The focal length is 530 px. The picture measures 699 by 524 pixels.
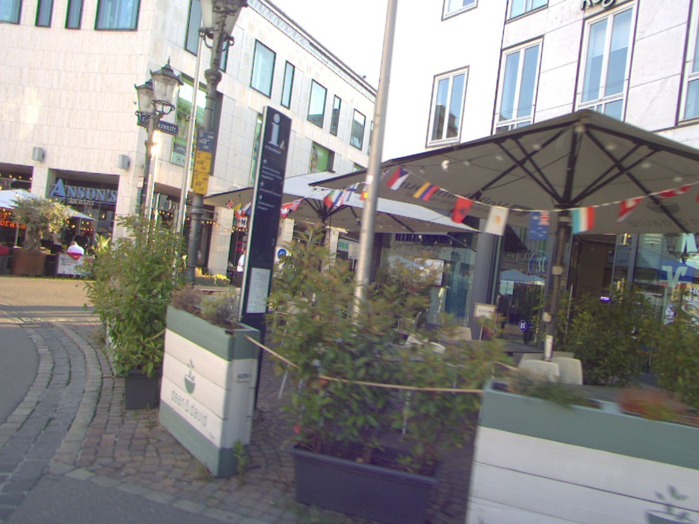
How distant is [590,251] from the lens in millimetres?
16883

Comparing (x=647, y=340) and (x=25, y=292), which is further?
(x=25, y=292)

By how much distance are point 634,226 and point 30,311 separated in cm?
1092

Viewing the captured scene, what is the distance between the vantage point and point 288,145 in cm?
523

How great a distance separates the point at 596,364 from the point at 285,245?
5014 mm

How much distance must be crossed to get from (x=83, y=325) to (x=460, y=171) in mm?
7290

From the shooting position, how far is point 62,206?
22.7 m

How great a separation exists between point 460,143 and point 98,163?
75.4 ft

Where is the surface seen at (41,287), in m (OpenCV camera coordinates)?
(-8.67, 0.70, 15.39)

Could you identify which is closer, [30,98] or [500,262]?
[500,262]

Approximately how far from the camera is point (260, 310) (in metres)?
5.17

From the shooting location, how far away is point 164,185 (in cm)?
2465

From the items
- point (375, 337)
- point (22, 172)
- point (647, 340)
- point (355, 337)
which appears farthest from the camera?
point (22, 172)

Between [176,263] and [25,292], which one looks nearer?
[176,263]

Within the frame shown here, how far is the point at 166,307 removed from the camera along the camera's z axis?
501 centimetres

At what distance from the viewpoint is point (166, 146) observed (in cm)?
2417

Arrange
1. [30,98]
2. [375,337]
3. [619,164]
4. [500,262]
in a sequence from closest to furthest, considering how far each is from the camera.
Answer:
[375,337]
[619,164]
[500,262]
[30,98]

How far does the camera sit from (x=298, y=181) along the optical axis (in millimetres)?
8793

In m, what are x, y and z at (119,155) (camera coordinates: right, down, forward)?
(-9.50, -4.23, 22.66)

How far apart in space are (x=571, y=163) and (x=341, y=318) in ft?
12.1

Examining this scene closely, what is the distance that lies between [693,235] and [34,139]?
2603 centimetres

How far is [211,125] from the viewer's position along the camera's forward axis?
5.37 m

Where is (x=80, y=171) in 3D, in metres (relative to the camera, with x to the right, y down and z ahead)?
(-11.74, -3.78, 23.96)
